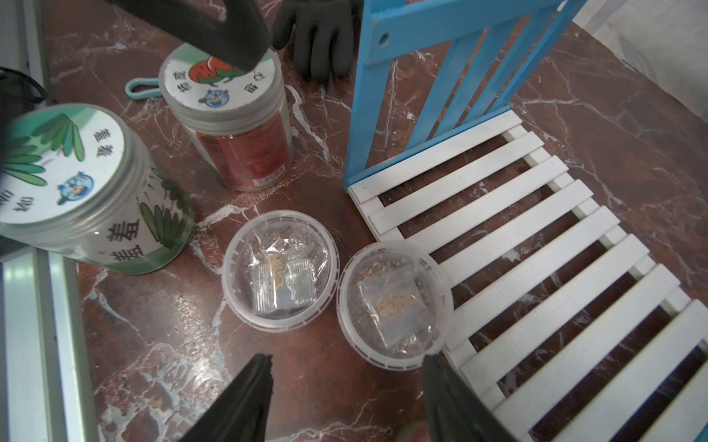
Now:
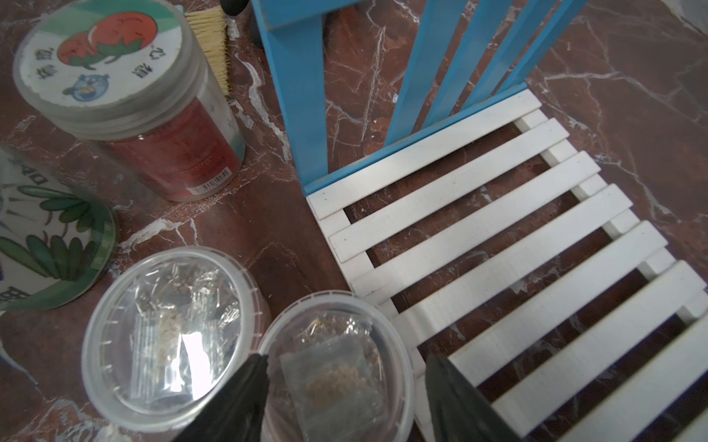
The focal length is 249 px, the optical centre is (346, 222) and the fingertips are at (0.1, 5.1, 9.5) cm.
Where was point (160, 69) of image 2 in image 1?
[263, 87]
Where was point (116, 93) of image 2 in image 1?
[236, 102]
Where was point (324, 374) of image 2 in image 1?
[388, 295]
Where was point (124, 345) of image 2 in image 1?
[242, 278]
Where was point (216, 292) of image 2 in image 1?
[306, 242]
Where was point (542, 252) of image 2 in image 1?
[528, 229]
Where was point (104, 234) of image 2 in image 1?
[188, 214]
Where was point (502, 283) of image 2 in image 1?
[498, 252]
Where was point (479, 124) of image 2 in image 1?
[475, 135]
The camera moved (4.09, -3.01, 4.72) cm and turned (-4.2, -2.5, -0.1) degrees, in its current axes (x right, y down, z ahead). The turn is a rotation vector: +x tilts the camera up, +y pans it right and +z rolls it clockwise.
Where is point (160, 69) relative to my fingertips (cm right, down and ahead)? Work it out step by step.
In image 1: (263, 87)
Lens distortion: small
Without the rotation = (263, 87) rotated by (4.2, 2.5, 0.1) degrees = (272, 64)
Disparity in x = 272 - 160 = 112 px
Pixels from centre = 272 - 346 = -74 px
Depth = (focal length · move right - pixels from centre · move ahead) / disparity = (249 · 4.09 - (-74) · 4.72) / 112 = (1018.41 - (-349.28)) / 112 = 1367.69 / 112 = 12.2 cm
Right of the camera ≈ -9.1 cm
Down from the camera ≈ -7.0 cm
Offset = (right, down, depth) - fingertips = (-9.1, -7.0, 12.2) - (0.1, 5.1, 9.5) = (-9.2, -12.1, 2.7) cm
Between the fingers? no
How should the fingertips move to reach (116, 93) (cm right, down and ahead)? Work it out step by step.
In image 1: (236, 102)
Lens distortion: small
Without the rotation = (236, 102) rotated by (4.2, 2.5, 0.1) degrees = (245, 81)
Disparity in x = 245 - 116 = 129 px
Pixels from centre = 245 - 346 = -101 px
Depth = (focal length · move right - pixels from centre · move ahead) / disparity = (249 · 4.09 - (-101) · 4.72) / 129 = (1018.41 - (-476.72)) / 129 = 1495.13 / 129 = 11.6 cm
Right of the camera ≈ -10.7 cm
Down from the camera ≈ -5.6 cm
Offset = (right, down, depth) - fingertips = (-10.7, -5.6, 11.6) - (0.1, 5.1, 9.5) = (-10.8, -10.7, 2.1) cm
Between the fingers? no
